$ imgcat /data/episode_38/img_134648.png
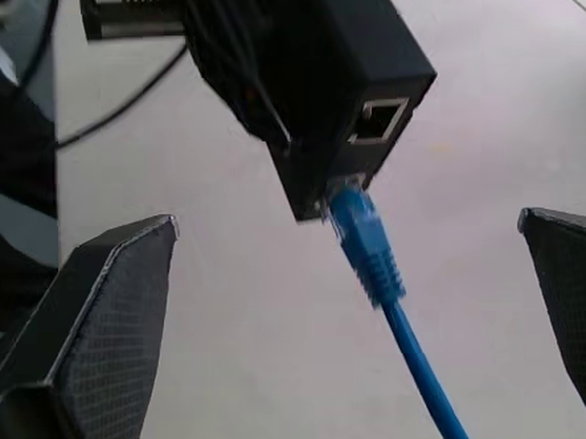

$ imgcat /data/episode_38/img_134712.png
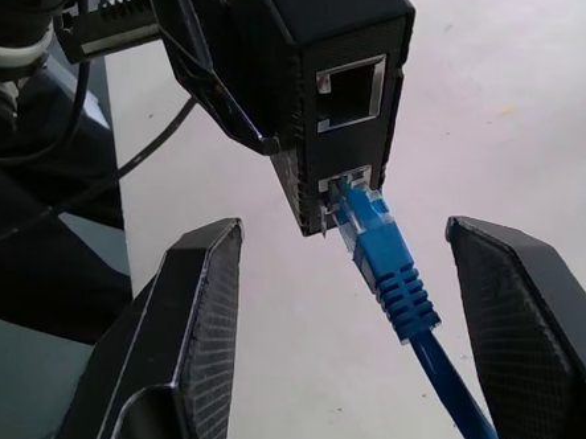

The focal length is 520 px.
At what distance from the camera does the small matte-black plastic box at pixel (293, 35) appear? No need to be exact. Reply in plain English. The depth of the small matte-black plastic box at pixel (293, 35) is 8 cm.
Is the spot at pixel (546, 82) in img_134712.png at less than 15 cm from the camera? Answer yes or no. No
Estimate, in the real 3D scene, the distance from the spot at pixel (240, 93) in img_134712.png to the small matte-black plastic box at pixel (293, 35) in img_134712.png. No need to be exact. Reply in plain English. A string stretched from the spot at pixel (240, 93) in img_134712.png to the small matte-black plastic box at pixel (293, 35) in img_134712.png would measure 3 cm.
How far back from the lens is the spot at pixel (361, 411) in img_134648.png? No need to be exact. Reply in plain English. Looking through the camera, the spot at pixel (361, 411) in img_134648.png is about 25 cm away.
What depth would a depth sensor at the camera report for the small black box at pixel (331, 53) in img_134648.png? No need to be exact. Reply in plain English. The range from the camera to the small black box at pixel (331, 53) in img_134648.png is 12 cm.
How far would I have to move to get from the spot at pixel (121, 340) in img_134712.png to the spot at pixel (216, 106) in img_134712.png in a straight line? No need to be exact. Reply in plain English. The distance separating the spot at pixel (121, 340) in img_134712.png and the spot at pixel (216, 106) in img_134712.png is roughly 6 cm.
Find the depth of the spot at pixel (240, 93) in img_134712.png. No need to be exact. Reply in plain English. The spot at pixel (240, 93) in img_134712.png lies at roughly 11 cm from the camera.
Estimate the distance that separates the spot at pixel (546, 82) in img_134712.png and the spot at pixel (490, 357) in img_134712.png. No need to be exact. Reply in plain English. Going straight from the spot at pixel (546, 82) in img_134712.png to the spot at pixel (490, 357) in img_134712.png covers 24 cm.
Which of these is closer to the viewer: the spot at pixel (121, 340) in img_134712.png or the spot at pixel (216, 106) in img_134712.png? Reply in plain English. Of the spot at pixel (121, 340) in img_134712.png and the spot at pixel (216, 106) in img_134712.png, the camera is closer to the spot at pixel (121, 340) in img_134712.png.
